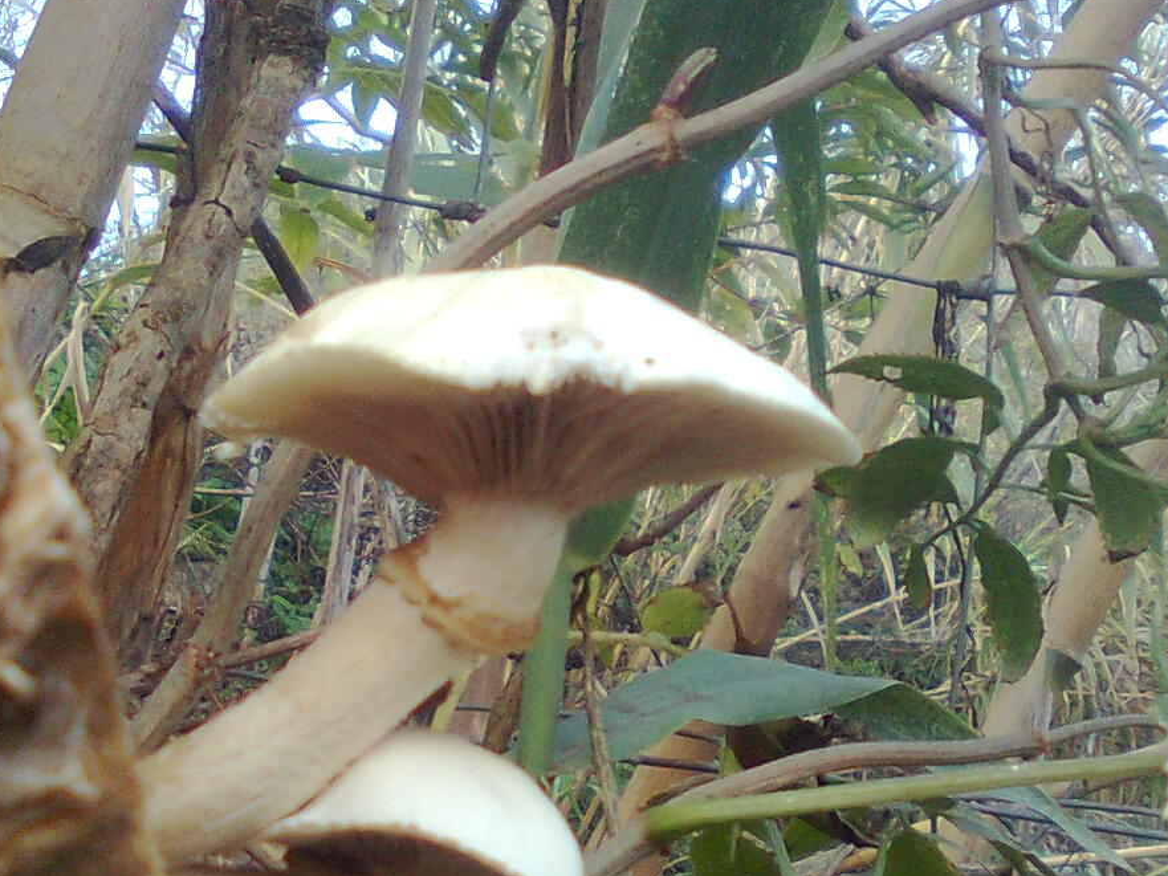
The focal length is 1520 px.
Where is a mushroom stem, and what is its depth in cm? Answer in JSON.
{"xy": [358, 677], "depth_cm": 20.9}
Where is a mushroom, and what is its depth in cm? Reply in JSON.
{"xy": [493, 480], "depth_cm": 21.8}
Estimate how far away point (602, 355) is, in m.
0.179
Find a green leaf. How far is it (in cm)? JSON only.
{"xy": [709, 701], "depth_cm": 27.7}
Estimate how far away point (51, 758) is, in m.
0.149
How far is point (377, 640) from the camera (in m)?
0.211
